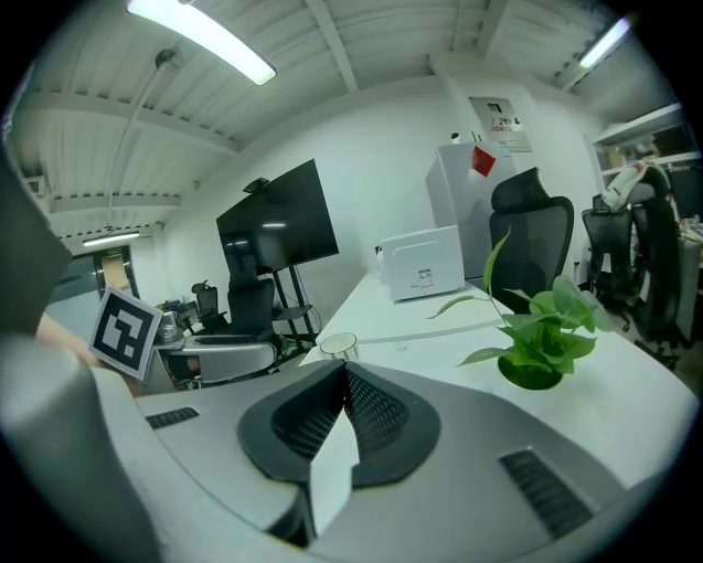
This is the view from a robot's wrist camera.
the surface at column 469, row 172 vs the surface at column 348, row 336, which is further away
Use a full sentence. Of the surface at column 469, row 172 and the surface at column 348, row 336, the camera is farther from the surface at column 469, row 172.
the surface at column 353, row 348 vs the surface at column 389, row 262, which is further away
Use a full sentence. Of the surface at column 353, row 348 and the surface at column 389, row 262, the camera is farther from the surface at column 389, row 262.
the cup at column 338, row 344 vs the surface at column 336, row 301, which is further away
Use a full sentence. Of the cup at column 338, row 344 and the surface at column 336, row 301, the camera is farther from the surface at column 336, row 301.
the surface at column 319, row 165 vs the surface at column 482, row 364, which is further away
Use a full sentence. Of the surface at column 319, row 165 and the surface at column 482, row 364, the camera is farther from the surface at column 319, row 165.
